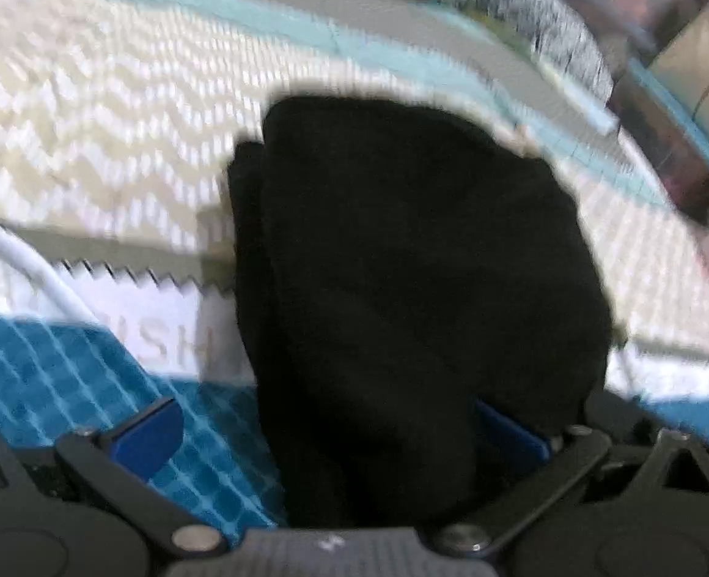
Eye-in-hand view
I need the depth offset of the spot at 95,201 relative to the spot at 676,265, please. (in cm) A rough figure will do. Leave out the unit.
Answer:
-32
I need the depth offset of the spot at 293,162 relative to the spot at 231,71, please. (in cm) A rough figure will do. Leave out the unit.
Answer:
-14
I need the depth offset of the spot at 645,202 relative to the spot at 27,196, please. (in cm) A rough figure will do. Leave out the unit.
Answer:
42
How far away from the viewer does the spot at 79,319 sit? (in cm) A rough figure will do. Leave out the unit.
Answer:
14
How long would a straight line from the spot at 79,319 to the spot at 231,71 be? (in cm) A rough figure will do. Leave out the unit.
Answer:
22
